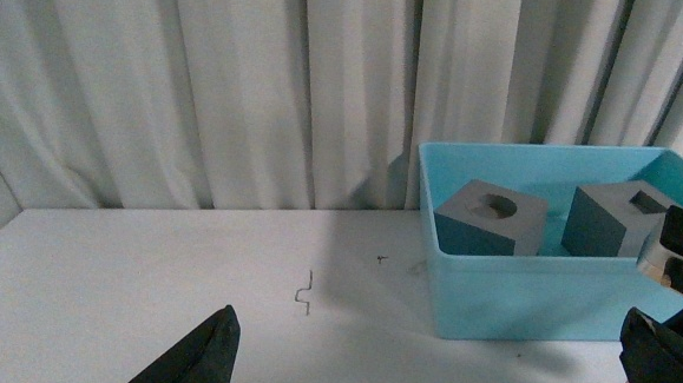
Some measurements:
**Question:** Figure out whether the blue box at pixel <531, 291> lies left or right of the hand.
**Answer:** right

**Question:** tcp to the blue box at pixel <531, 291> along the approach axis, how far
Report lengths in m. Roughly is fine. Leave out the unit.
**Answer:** 0.23

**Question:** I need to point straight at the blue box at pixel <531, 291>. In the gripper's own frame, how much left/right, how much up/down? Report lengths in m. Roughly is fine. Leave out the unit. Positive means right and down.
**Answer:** (0.12, 0.19)

